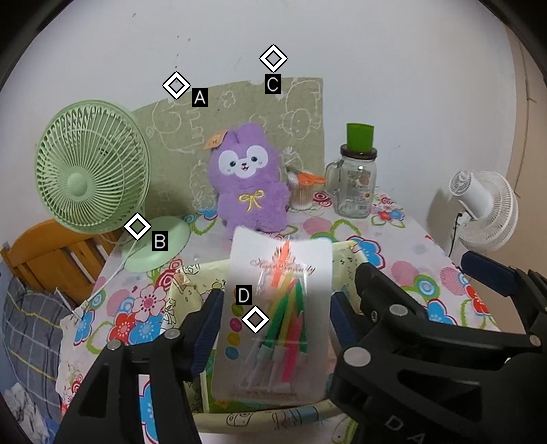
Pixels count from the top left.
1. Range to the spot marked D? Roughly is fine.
Approximately 112mm
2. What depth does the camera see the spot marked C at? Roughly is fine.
Approximately 312mm
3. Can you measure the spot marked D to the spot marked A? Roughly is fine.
Approximately 455mm
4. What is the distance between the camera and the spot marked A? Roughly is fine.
Approximately 312mm
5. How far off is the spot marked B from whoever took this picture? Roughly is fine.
Approximately 354mm
